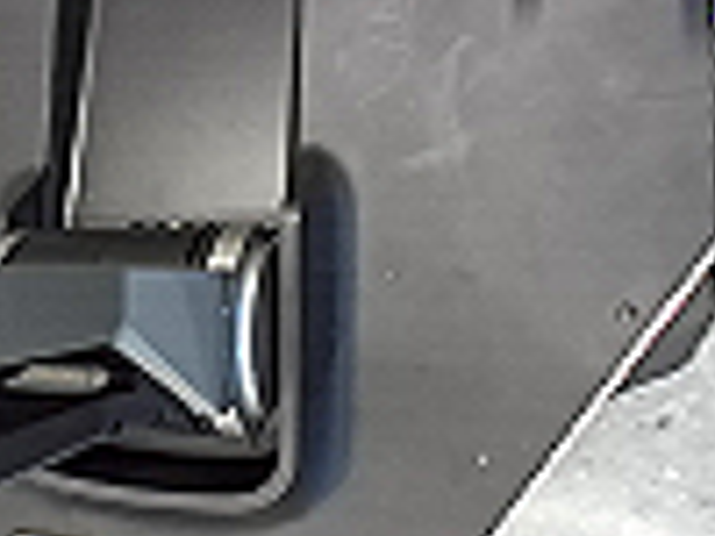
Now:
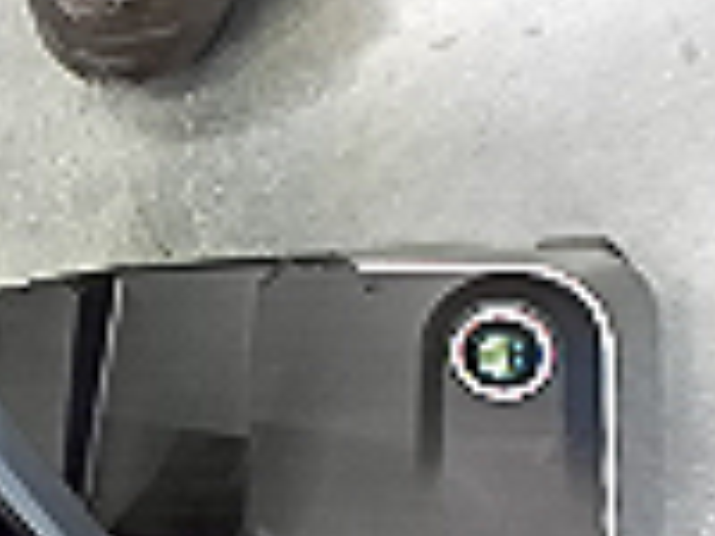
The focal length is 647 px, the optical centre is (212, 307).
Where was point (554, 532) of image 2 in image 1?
[668, 70]
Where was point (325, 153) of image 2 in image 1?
out of view
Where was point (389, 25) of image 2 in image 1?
out of view
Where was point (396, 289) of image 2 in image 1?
out of view
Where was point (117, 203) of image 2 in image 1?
out of view
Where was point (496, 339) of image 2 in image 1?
out of view
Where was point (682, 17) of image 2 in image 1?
out of view
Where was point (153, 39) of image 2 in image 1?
out of view
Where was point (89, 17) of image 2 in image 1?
out of view
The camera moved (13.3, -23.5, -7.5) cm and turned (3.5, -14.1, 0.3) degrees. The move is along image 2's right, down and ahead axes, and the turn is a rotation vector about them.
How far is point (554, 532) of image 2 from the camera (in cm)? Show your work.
Match in image 1: (668, 70)
Lens distortion: small
Corrected for the turn = (668, 70) rotated by (-3.5, 14.1, -0.3) degrees = (945, 58)
Parallax in y = 58 - 532 = -474 px
Pixels from centre = 58 - 307 = -249 px
Depth = (focal length × move down - pixels from centre × move ahead) / parallax = (647 × (-23.5) - (-249) × (-7.5)) / (-474) = (-15204.5 - 1867.5) / (-474) = -17072 / (-474) = 36.0 cm
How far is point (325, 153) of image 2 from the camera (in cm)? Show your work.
Match in image 1: out of view, so can't triangulate
Estimated depth ≈ 73.8 cm
